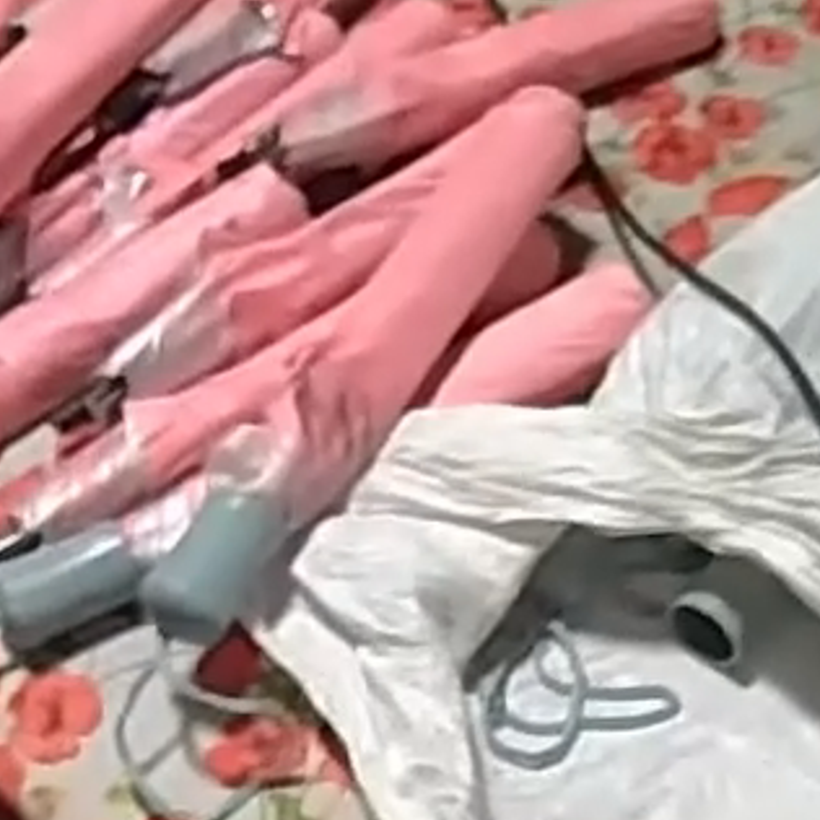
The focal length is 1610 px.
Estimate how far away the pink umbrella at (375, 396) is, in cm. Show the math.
Endpoints: (578, 101), (157, 624)
Actual size ≈ 30.9 cm
Size in pixels = √((578 − 157)² + (624 − 101)²) = 671 px
Distance from the camera = focal length × actual size / size in pixels = 1610 × 30.9 / 671 = 74.1 cm
